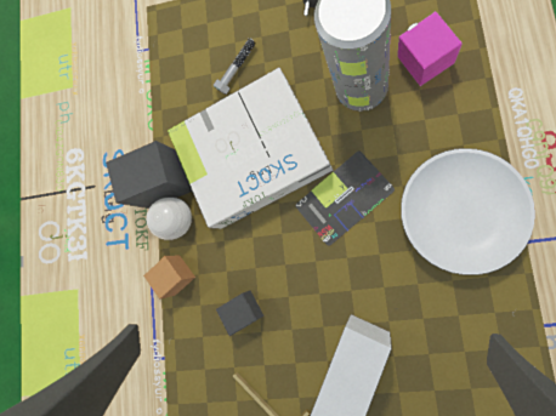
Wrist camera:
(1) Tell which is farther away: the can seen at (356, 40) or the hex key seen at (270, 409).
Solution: The hex key
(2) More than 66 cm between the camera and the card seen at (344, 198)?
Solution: No
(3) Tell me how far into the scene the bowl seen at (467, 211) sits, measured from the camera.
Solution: About 33.9 cm
